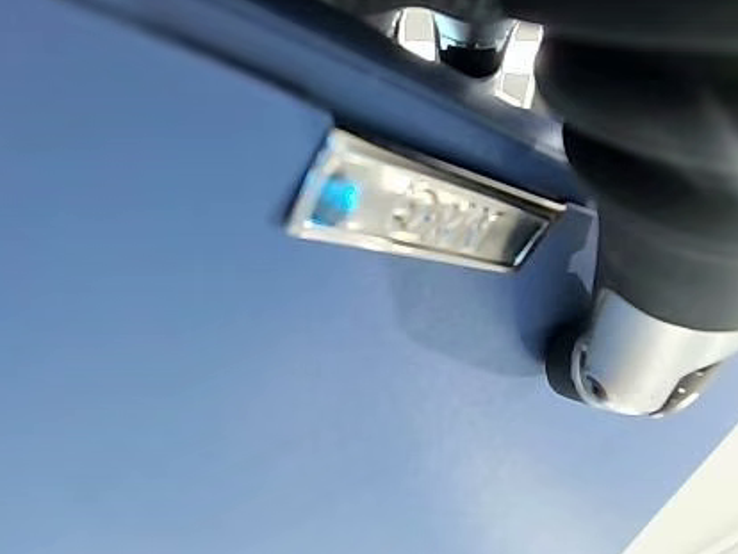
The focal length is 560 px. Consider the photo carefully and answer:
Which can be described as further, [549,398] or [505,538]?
[505,538]

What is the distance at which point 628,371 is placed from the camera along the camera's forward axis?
0.330 feet

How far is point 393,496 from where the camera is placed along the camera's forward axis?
0.399 feet

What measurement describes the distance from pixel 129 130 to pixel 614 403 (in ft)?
0.315

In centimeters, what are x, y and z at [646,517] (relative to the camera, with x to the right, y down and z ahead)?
(9.5, 8.3, 17.9)

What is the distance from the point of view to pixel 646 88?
6.1 centimetres

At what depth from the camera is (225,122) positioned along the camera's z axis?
7.5 centimetres

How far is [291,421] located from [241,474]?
14 mm

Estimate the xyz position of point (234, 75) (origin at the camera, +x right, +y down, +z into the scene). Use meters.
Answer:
(-0.016, -0.025, 0.072)

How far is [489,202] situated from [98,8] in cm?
6.0

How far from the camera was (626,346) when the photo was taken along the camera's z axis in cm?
9.9

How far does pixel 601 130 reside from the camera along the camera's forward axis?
0.068 m

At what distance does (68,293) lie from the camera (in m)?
0.077

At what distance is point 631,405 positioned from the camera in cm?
10.5

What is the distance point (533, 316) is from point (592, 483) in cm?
7.5

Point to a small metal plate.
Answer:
(418, 214)

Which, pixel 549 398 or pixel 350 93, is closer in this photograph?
pixel 350 93

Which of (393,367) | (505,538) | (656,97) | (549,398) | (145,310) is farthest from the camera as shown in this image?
(505,538)
